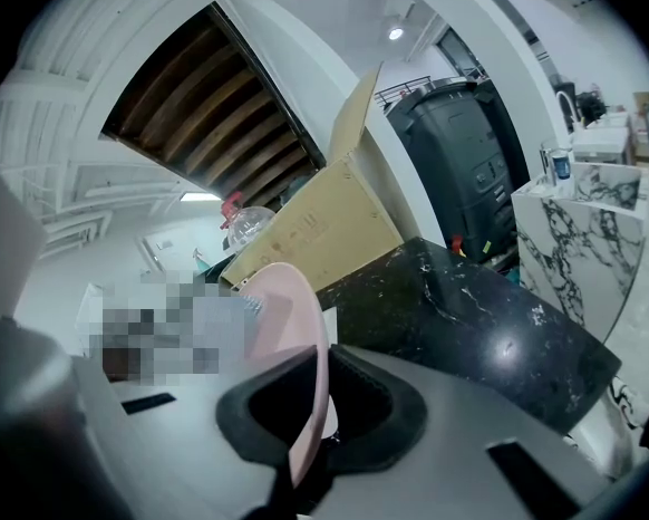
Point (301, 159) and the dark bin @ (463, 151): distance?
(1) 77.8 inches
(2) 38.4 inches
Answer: (1) 77.8 inches
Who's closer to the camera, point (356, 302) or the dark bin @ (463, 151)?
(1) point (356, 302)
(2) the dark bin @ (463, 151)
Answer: (1) point (356, 302)
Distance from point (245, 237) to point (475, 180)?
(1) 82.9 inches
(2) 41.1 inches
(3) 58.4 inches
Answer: (2) 41.1 inches
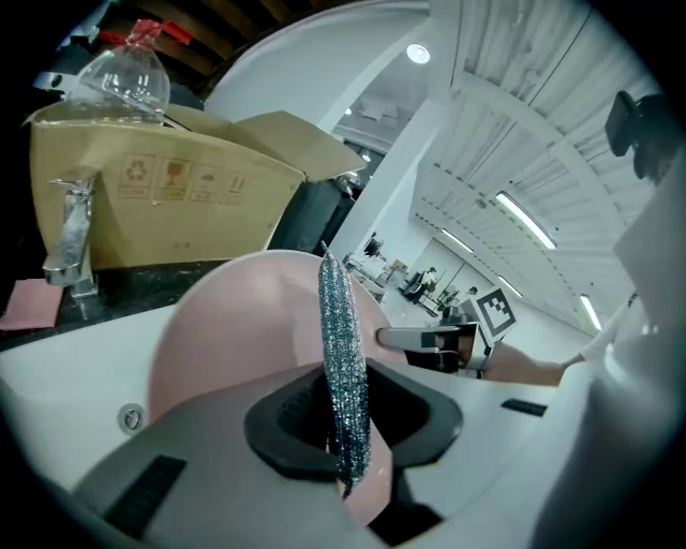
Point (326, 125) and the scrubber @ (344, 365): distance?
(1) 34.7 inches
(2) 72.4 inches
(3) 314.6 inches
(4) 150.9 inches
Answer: (1) 34.7 inches
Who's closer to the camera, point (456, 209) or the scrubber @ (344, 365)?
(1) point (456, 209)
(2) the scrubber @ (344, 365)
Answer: (2) the scrubber @ (344, 365)
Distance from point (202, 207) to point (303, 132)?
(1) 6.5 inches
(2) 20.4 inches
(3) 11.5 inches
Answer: (2) 20.4 inches
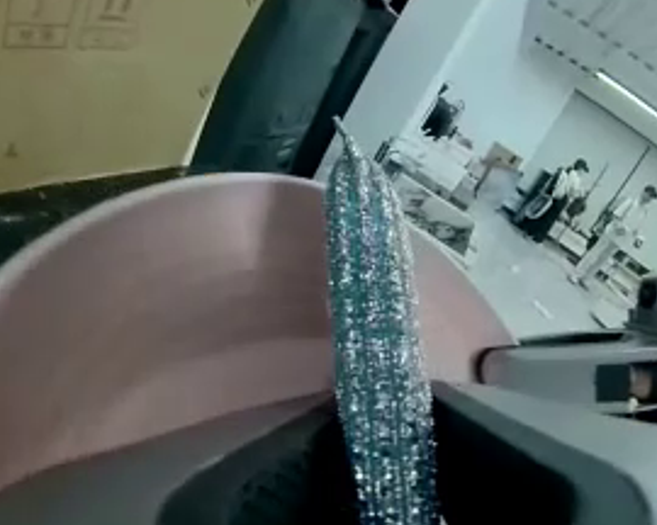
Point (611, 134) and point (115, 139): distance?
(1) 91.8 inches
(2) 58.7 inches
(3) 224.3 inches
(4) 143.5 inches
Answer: (3) 224.3 inches
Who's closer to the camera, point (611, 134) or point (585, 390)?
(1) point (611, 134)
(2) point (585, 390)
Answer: (2) point (585, 390)
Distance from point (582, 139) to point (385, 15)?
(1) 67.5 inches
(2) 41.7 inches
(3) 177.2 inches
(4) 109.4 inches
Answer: (3) 177.2 inches
